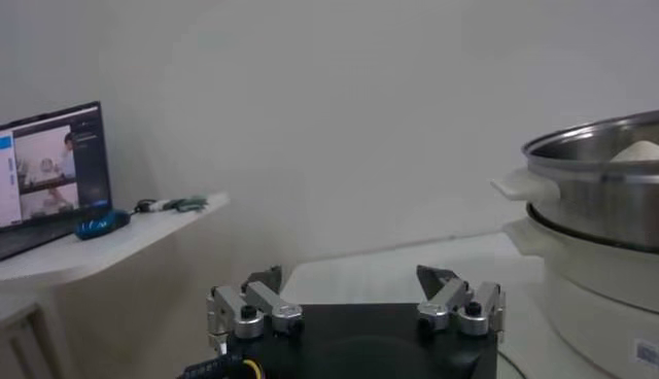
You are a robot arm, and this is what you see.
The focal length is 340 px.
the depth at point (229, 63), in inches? It's about 28.6 in away.
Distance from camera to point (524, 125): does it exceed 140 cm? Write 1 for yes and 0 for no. 0
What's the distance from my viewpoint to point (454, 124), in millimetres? About 683 mm.
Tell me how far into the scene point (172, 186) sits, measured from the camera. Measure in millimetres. Roughly 814 mm from the viewpoint.
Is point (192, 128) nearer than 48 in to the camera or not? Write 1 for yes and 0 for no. 1
